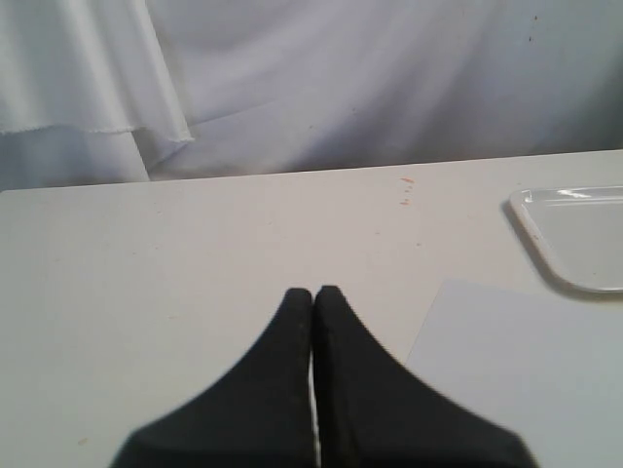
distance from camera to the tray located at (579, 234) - 49.9 cm
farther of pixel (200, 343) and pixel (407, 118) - pixel (407, 118)
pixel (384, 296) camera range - 43.6 cm
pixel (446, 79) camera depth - 77.7 cm
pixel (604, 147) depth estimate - 80.7 cm
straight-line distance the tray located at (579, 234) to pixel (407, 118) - 37.4 cm
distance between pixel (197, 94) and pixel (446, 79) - 41.0 cm
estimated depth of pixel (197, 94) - 80.6 cm
